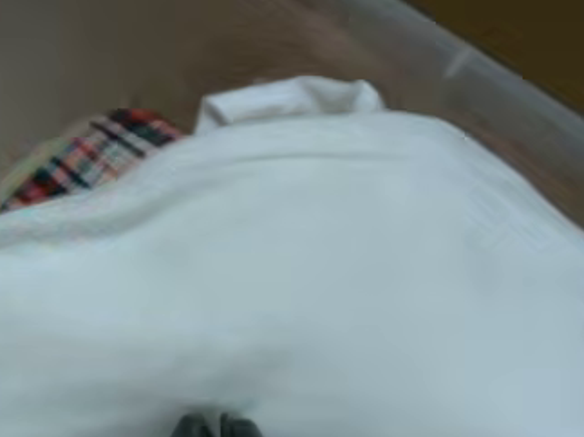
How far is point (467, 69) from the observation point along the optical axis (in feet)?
0.430

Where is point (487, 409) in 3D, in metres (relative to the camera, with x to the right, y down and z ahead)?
(0.032, 0.032, 0.100)

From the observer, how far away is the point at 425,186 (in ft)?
0.366

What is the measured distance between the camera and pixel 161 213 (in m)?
0.110

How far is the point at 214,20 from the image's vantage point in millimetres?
164

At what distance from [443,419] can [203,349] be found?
4.2 cm

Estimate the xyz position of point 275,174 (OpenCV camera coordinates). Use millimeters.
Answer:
(-3, -8, 112)

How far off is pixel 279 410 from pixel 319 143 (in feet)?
0.163

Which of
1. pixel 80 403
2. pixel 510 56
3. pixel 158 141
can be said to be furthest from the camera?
pixel 510 56

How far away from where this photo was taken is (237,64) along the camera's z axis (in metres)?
0.169

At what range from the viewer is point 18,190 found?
0.538 feet

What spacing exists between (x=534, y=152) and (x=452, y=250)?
0.127 feet

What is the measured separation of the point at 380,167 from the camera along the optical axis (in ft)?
0.369

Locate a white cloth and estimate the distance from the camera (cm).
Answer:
[197, 251], 10.7 cm

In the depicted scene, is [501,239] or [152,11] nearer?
[501,239]

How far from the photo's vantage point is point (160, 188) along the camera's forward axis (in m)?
0.112

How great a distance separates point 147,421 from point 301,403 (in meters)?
0.027

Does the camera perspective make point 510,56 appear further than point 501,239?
Yes
